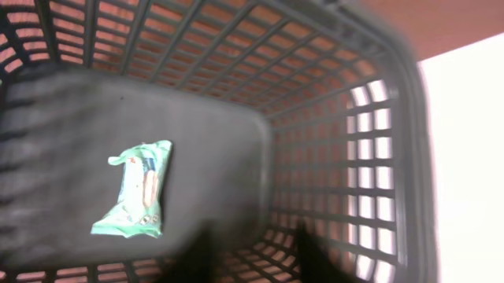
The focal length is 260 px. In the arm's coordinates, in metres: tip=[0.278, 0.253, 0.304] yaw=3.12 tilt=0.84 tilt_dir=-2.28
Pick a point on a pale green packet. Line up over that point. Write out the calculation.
Pale green packet: pixel (131, 219)
Where the gripper would land: (126, 196)
Offset right in the image ~ 0.008 m
Offset up in the image ~ -0.027 m
Image right, in the arm's axes = (cos(yaw), sin(yaw)) = (cos(3.12), sin(3.12)) = (-1.000, 0.022)
Image up, in the arm's axes = (-sin(yaw), cos(yaw)) = (-0.022, -1.000)
Move = offset right * image right + offset up * image up = 0.008 * (-1.000, 0.022) + (-0.027) * (-0.022, -1.000) = (-0.007, 0.027) m
New position = tip + move = (0.278, 0.253) + (-0.007, 0.027) = (0.271, 0.280) m
Distance to move = sqrt((-0.007)**2 + 0.027**2) = 0.028 m
Lined up to begin with (within 0.02 m)? 0.028 >= 0.02, so no
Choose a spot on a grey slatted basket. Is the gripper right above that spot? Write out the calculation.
Grey slatted basket: pixel (300, 60)
Where the gripper would land: (126, 196)
Offset right in the image ~ 0.144 m
Offset up in the image ~ 0.157 m
Image right, in the arm's axes = (cos(yaw), sin(yaw)) = (cos(3.12), sin(3.12)) = (-1.000, 0.022)
Image up, in the arm's axes = (-sin(yaw), cos(yaw)) = (-0.022, -1.000)
Move = offset right * image right + offset up * image up = 0.144 * (-1.000, 0.022) + 0.157 * (-0.022, -1.000) = (-0.147, -0.154) m
New position = tip + move = (0.278, 0.253) + (-0.147, -0.154) = (0.131, 0.099) m
Distance to move = sqrt((-0.147)**2 + (-0.154)**2) = 0.213 m
Lined up (within 0.02 m)? 0.213 >= 0.02, so no
